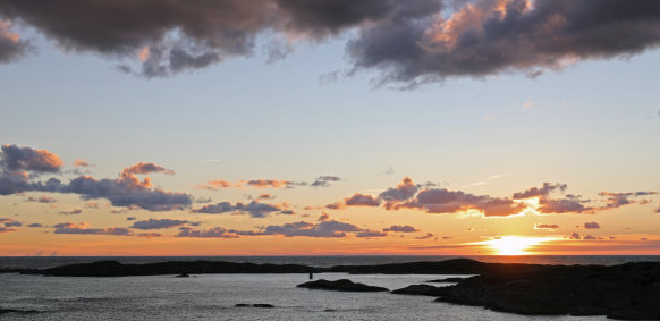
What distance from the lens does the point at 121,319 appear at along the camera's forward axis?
7600 centimetres

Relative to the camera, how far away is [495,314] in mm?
77906

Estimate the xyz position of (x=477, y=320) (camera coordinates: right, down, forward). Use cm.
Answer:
(1649, 1778, 7203)

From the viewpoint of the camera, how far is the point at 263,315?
257 feet

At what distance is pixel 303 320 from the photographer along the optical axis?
73.9 m

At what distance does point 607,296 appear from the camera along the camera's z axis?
77.4 meters

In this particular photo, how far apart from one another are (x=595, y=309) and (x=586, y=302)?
2.69 meters

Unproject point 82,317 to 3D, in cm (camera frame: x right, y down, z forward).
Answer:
(-2983, 1881, 7802)

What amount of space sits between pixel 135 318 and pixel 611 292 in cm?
5753

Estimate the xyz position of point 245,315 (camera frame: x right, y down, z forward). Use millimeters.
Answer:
(-10213, 18745, 78264)

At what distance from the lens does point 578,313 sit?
73.7m

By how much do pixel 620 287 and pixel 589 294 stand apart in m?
3.94

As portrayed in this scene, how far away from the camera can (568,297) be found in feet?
258

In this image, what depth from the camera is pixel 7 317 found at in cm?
7611

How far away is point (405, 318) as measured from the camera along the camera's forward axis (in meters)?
76.0

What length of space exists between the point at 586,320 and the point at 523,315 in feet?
27.7
